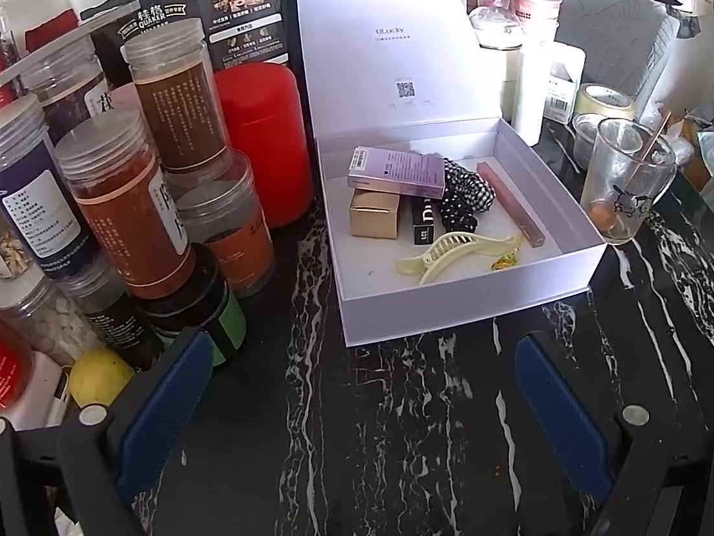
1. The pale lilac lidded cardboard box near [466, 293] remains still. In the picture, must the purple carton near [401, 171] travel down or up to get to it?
Down
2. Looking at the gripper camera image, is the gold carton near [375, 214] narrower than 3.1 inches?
Yes
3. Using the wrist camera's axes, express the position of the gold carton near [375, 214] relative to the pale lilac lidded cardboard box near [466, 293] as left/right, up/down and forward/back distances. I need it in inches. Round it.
3 inches to the left, 2 inches up and 3 inches forward
